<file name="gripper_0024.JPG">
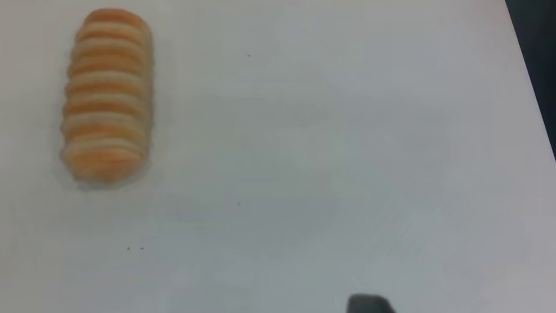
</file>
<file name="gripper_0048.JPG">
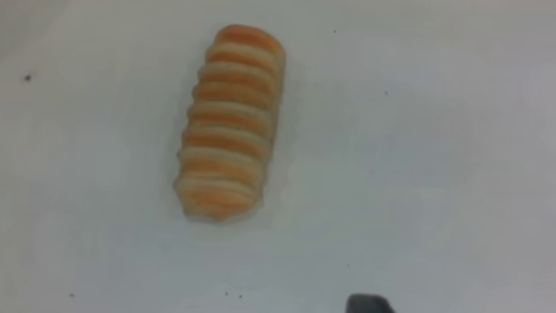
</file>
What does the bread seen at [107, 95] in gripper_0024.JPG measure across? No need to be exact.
64 millimeters
